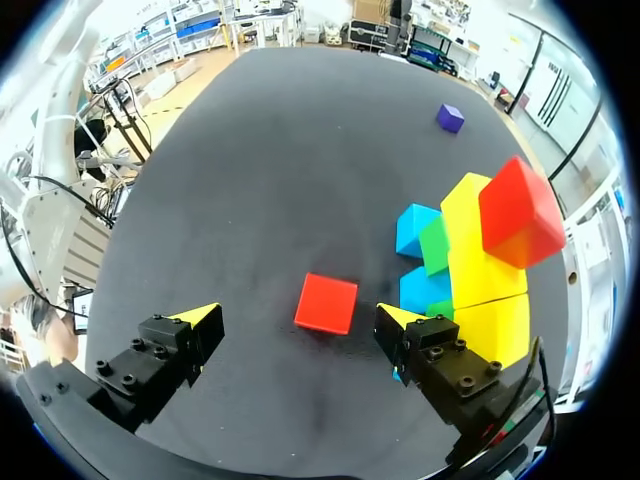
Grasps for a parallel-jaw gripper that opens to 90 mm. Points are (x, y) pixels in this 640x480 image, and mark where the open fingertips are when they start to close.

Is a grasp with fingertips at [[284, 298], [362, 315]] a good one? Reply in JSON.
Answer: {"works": true}

